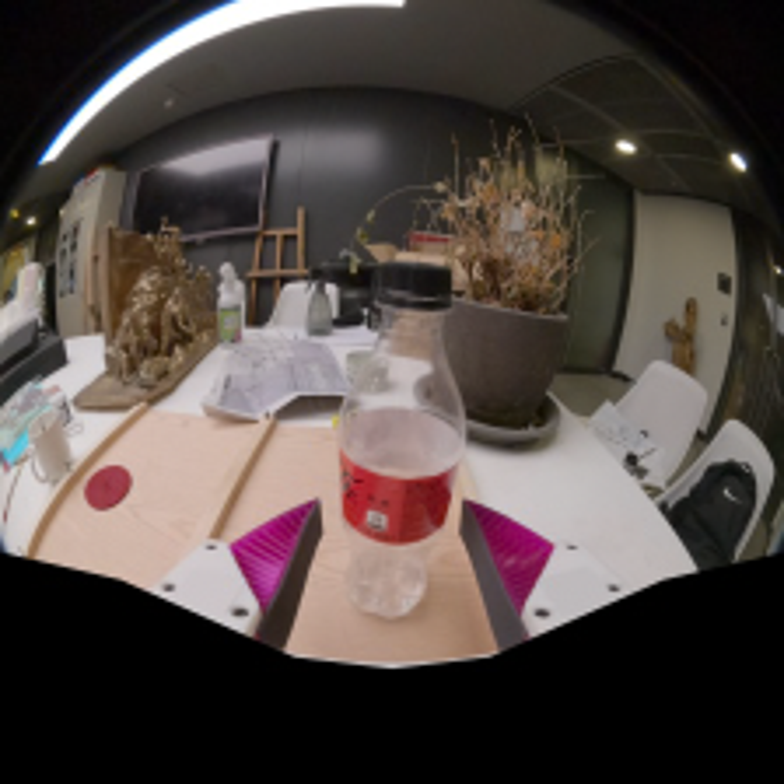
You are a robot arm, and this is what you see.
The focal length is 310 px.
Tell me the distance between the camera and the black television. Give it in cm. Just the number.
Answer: 175.5
